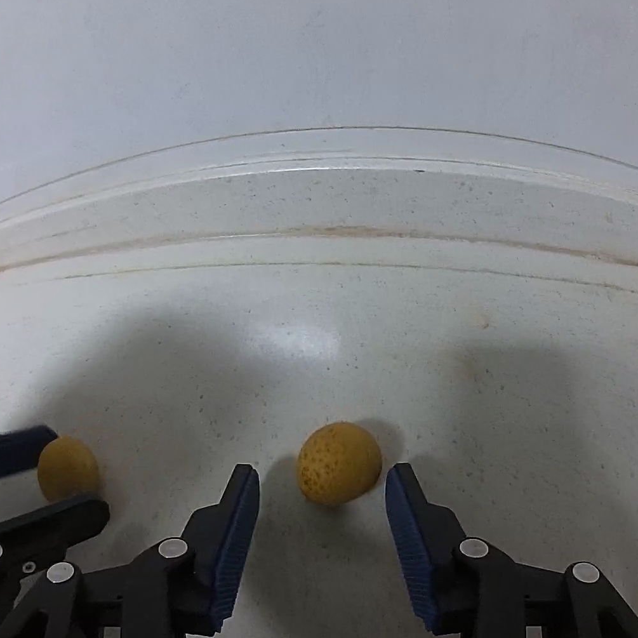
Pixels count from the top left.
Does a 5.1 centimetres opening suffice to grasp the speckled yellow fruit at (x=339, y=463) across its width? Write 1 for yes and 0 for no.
1

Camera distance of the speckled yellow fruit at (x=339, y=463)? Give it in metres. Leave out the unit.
0.114

